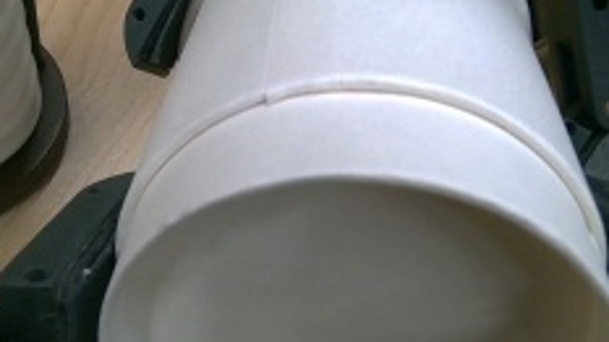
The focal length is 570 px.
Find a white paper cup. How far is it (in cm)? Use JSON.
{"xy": [362, 325], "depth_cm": 7.3}
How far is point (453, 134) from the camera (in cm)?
6.1
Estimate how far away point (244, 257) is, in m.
0.069
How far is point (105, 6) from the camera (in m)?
0.275
